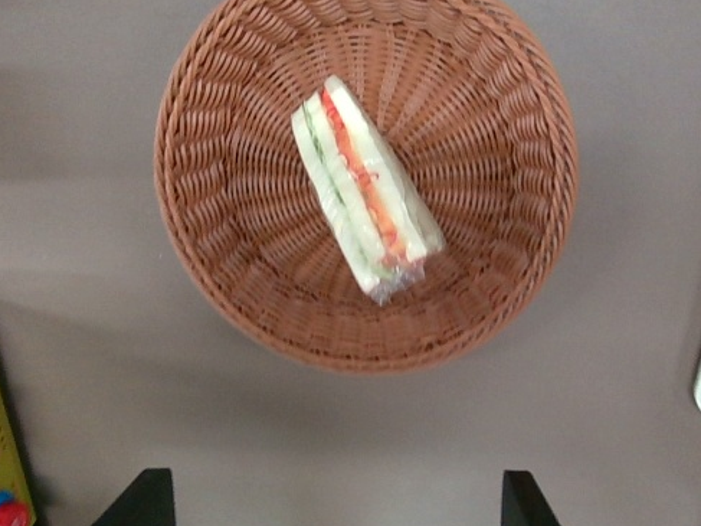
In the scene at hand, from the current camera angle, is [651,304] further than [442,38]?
Yes

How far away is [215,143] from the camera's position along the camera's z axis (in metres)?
0.42

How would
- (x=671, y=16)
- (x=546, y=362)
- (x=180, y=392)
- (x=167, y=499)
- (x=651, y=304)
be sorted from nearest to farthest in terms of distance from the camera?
(x=167, y=499), (x=671, y=16), (x=651, y=304), (x=546, y=362), (x=180, y=392)

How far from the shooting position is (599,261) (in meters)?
0.45

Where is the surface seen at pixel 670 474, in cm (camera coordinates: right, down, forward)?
(31.0, 20.5, 51.0)

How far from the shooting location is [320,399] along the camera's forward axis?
52.2 centimetres

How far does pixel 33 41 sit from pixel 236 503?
455 millimetres

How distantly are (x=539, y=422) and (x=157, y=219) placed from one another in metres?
0.39

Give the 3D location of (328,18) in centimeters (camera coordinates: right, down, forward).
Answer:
(-1.4, -16.3, 38.6)

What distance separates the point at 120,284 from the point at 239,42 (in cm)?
24.2

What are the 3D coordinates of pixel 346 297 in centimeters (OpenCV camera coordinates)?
(-0.3, 2.9, 46.6)

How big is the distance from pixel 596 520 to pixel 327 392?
1.009 ft

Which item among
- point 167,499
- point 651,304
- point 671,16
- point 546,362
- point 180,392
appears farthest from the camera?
point 180,392

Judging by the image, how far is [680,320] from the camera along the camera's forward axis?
1.492ft

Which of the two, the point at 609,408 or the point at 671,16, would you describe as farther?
the point at 609,408

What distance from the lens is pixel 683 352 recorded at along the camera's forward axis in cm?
46.4

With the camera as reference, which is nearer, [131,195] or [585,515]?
[131,195]

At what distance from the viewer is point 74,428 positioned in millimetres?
566

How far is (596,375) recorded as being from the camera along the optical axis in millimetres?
482

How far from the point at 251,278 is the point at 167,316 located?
105mm

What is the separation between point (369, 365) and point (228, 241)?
0.15 meters

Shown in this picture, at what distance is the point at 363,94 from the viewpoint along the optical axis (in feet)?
1.33

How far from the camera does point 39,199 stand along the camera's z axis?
481 mm
